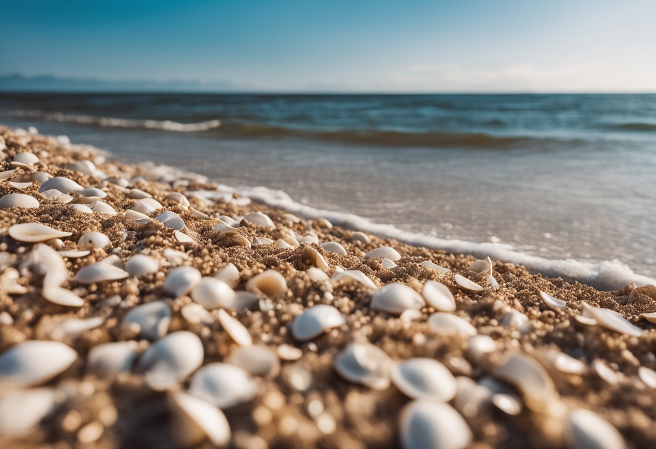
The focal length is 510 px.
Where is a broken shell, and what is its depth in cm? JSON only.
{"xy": [316, 321], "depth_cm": 24.8}
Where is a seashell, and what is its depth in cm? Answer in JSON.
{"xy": [222, 385], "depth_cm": 20.2}
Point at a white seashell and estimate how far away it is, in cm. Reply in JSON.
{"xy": [424, 379], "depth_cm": 20.7}
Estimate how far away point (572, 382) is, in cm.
22.7
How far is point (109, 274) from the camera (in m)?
0.279
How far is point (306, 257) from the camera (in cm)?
34.4
